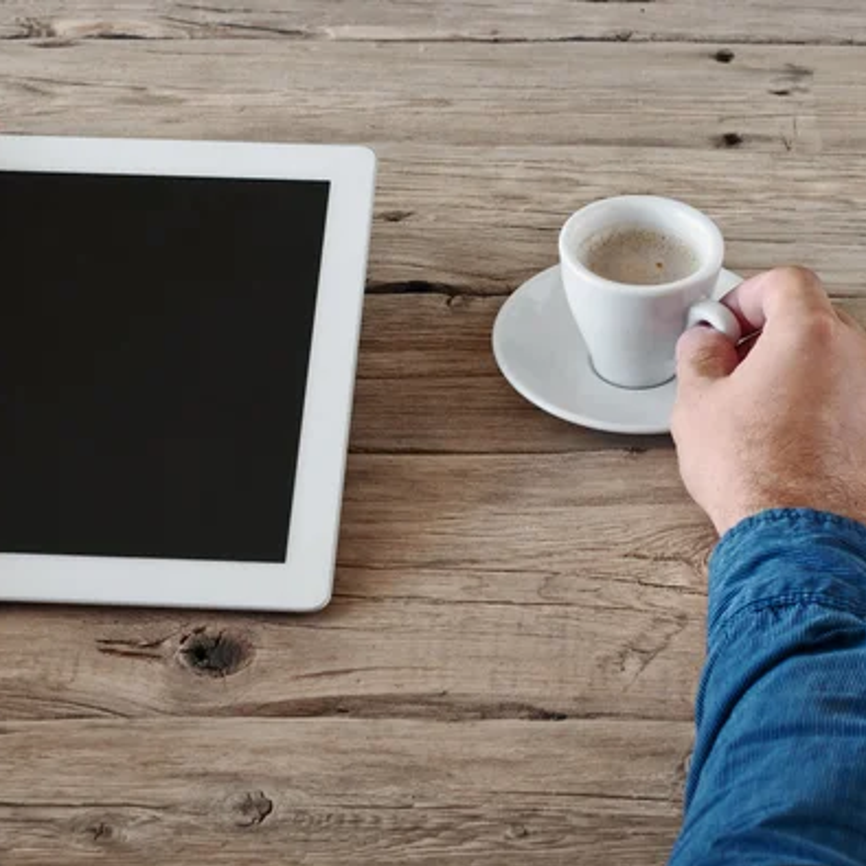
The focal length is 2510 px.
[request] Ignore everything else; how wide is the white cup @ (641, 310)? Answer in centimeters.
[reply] 5.9
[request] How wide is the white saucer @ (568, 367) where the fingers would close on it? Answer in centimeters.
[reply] 9.4
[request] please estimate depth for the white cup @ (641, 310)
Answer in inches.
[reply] 38.8
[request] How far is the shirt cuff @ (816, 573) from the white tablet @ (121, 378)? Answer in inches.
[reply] 11.4
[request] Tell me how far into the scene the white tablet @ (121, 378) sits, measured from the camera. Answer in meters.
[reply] 1.015
